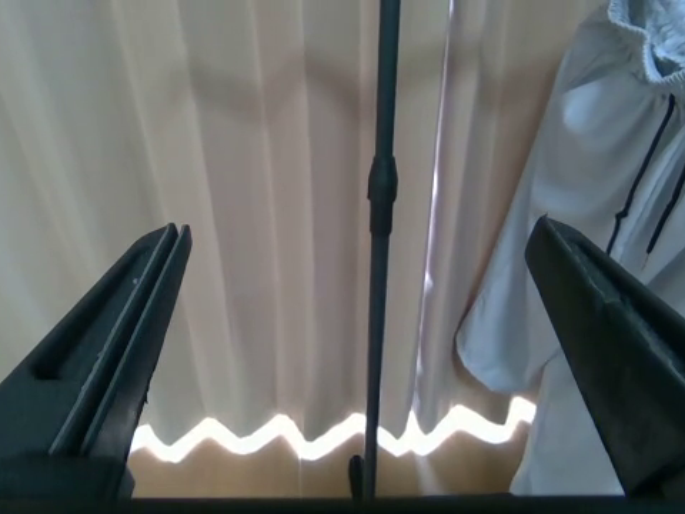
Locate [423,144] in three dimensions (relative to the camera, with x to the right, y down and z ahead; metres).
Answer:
(0.119, -0.168, 0.694)

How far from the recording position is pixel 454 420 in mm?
1079

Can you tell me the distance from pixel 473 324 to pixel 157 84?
0.630 meters

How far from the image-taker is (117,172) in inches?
27.02

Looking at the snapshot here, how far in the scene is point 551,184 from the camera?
2.047 ft

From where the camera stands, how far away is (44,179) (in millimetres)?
680

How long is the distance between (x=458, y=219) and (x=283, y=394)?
55.6 centimetres

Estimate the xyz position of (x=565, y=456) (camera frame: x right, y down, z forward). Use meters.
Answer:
(0.325, 0.290, 0.682)

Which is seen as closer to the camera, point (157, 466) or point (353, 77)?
point (353, 77)

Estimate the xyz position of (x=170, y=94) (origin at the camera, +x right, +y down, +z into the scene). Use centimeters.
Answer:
(-24.0, -22.7, 63.1)

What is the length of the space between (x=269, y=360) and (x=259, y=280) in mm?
207

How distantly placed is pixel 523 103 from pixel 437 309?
381 mm

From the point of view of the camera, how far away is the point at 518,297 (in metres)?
0.739

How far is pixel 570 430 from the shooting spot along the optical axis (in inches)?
26.15

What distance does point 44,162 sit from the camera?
2.180 ft

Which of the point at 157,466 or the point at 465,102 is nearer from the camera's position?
the point at 465,102

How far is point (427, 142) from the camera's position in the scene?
2.268ft

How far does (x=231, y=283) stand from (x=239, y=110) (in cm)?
30.8

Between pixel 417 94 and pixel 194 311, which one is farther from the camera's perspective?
pixel 194 311

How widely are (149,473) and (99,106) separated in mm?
795

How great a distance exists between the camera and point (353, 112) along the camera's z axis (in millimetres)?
673
